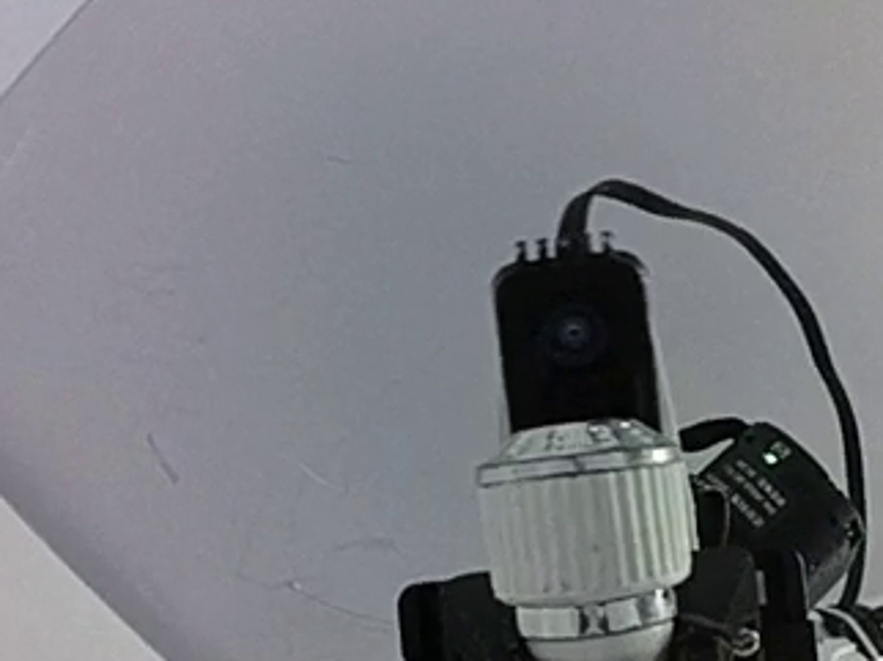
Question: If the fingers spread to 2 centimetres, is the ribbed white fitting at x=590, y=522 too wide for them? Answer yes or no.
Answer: Yes.

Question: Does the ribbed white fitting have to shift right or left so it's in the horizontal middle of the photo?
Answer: Left.

